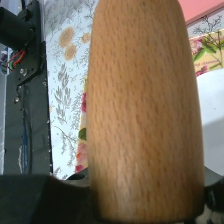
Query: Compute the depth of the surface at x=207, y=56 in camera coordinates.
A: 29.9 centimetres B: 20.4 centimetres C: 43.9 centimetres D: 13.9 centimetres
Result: B
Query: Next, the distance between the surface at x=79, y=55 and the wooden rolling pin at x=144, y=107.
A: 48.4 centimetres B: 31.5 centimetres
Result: B
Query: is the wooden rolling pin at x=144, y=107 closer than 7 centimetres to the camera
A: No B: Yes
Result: B
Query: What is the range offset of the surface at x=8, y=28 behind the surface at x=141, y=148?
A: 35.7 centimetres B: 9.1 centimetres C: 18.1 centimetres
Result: A
